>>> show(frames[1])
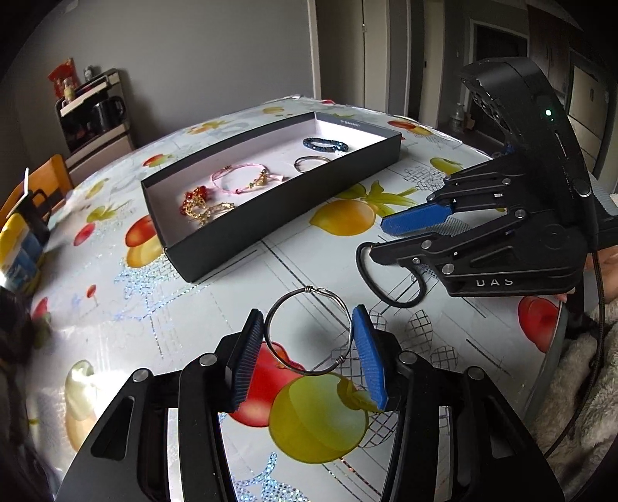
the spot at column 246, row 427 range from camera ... 101 mm
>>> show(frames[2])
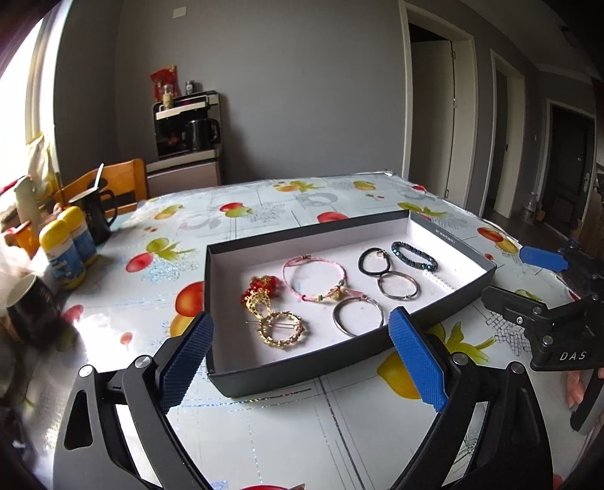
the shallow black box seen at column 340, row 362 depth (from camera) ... 154 mm
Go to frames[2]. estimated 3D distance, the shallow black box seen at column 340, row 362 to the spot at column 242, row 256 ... 171 mm
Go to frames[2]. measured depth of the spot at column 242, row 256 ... 272 mm
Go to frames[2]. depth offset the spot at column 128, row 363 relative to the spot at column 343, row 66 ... -976 mm
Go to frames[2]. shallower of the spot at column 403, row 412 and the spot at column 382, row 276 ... the spot at column 403, row 412
